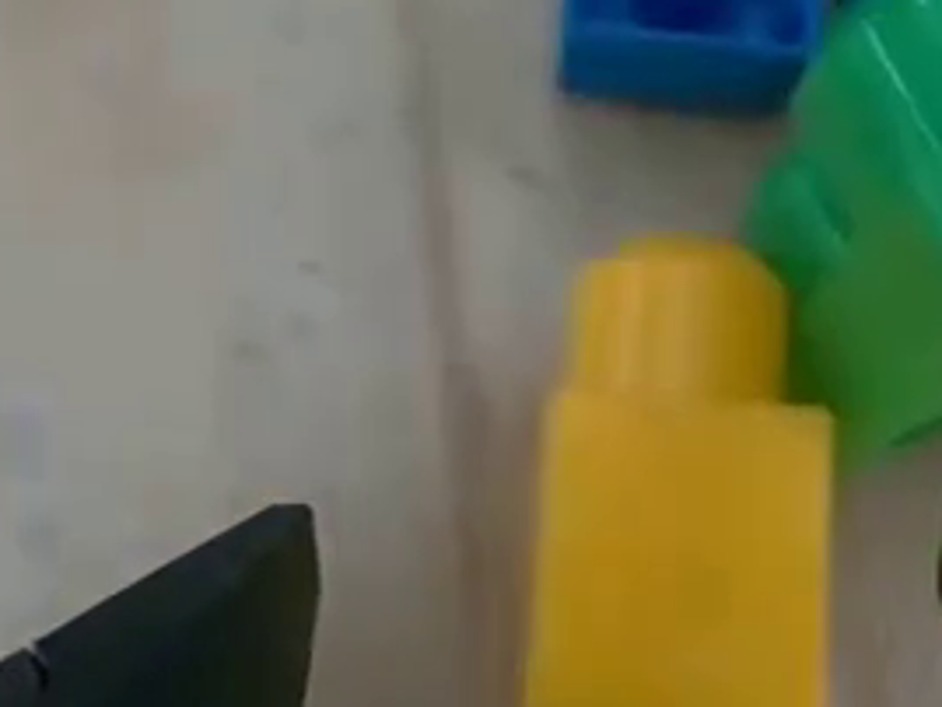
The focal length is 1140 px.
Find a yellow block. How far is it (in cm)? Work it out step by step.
Position in the image: (684, 544)
Edge pixels: (538, 496), (832, 505)
Span in pixels = sqrt((832 - 538)^2 + (505 - 496)^2) = 294 px
True span ≈ 3.2 cm
Depth = focal length * true span / span in pixels = 1140 * 3.2 / 294 = 12.4 cm
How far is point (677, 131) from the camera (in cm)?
16.2
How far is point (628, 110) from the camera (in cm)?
16.3
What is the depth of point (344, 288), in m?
0.157
